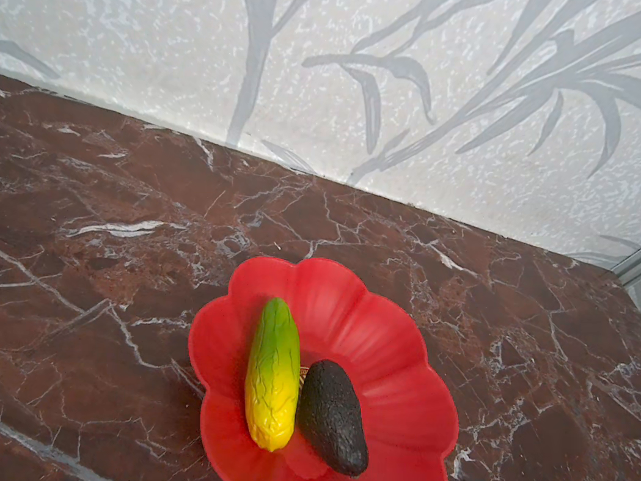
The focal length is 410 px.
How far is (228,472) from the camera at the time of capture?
270 mm

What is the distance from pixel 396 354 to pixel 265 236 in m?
0.199

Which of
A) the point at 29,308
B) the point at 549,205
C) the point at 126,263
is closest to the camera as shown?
the point at 29,308

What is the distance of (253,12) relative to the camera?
0.512 meters

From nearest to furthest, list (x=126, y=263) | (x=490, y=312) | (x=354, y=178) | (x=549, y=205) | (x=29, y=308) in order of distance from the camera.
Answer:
(x=29, y=308)
(x=126, y=263)
(x=490, y=312)
(x=354, y=178)
(x=549, y=205)

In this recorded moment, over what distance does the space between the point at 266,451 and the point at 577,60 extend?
609 millimetres

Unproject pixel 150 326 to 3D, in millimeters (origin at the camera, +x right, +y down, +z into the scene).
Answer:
(-159, 75, 361)

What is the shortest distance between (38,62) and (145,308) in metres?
0.368

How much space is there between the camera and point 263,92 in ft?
1.901

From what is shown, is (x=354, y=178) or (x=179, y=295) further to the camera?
(x=354, y=178)

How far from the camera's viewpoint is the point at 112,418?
29.7 centimetres

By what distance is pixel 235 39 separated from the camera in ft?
1.732

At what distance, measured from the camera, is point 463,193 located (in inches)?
29.15

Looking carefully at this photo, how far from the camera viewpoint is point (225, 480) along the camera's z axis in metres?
0.264

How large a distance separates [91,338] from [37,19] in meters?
0.390

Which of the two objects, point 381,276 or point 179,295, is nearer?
point 179,295

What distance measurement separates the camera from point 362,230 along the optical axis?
0.600 meters

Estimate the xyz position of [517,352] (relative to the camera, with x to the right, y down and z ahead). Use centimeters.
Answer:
(26.1, 14.3, 58.6)

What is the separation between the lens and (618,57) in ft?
2.024

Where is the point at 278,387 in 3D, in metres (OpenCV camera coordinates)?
(-0.035, 0.114, 0.330)

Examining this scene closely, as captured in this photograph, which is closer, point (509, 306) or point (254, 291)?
point (254, 291)

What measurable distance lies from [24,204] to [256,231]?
0.250 meters

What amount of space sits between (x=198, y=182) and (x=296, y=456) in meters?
0.324
